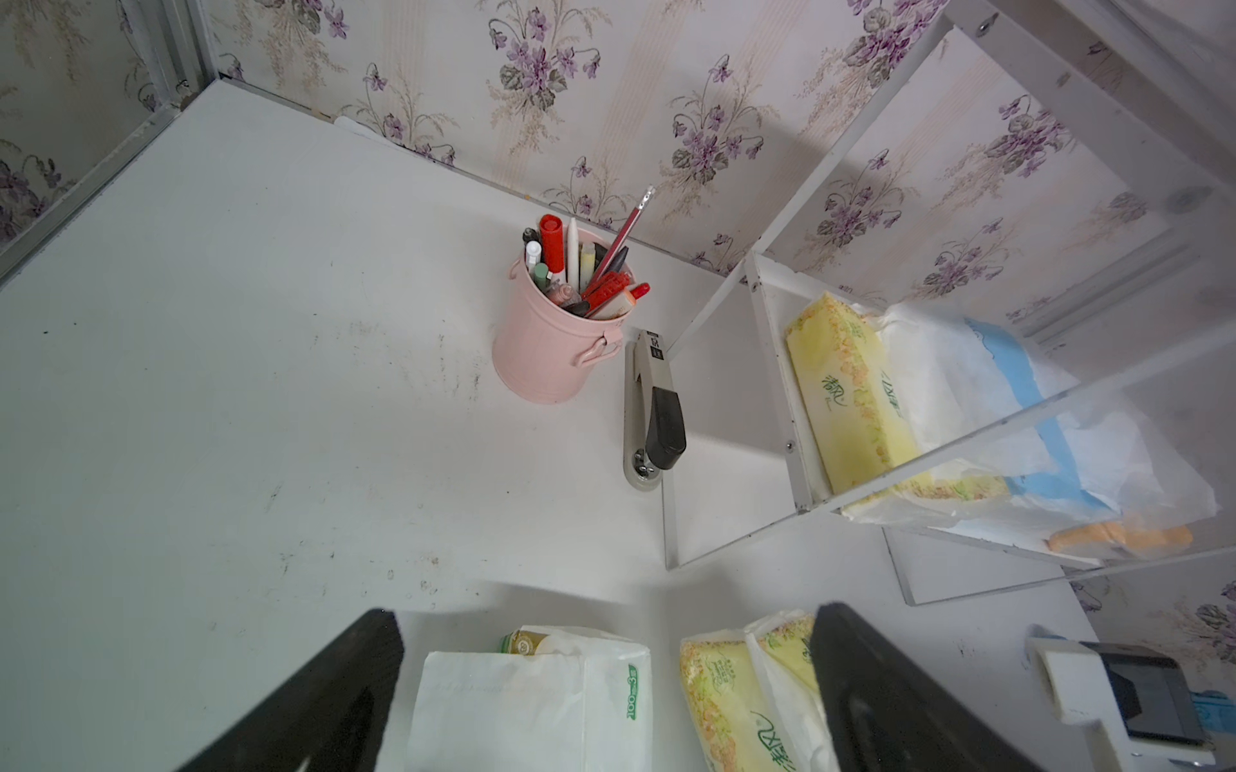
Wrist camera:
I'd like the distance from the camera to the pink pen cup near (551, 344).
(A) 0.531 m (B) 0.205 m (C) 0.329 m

(C)

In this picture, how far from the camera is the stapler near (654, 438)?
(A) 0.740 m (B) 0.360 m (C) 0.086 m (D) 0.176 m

(B)

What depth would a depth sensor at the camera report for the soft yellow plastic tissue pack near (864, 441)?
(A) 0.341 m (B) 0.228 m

(B)

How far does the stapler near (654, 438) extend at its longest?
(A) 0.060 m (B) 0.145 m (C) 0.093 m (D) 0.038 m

(B)

